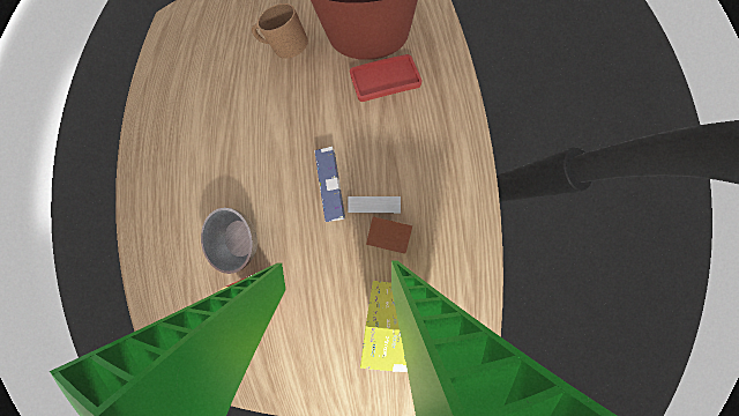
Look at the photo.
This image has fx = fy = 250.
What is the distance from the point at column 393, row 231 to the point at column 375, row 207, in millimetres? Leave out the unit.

49

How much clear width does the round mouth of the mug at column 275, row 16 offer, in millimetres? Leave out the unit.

67

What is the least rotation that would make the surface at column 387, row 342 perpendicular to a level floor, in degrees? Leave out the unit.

90

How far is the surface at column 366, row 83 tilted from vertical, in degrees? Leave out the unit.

90

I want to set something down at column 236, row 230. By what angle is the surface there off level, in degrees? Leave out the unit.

0

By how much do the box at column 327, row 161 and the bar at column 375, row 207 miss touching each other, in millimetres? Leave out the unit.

7

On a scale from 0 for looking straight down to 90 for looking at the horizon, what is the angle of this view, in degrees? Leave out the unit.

3

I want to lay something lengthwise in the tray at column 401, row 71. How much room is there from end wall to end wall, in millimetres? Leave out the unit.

107

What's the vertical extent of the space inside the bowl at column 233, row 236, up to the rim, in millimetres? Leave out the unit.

46

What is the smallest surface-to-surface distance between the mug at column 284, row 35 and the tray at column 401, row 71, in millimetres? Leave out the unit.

118

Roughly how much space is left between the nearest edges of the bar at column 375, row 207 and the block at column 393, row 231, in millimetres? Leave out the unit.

6

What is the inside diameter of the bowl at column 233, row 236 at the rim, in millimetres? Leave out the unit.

102

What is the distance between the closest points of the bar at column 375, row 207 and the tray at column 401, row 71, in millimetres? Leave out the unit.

167

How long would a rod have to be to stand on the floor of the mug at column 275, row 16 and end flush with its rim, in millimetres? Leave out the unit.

84

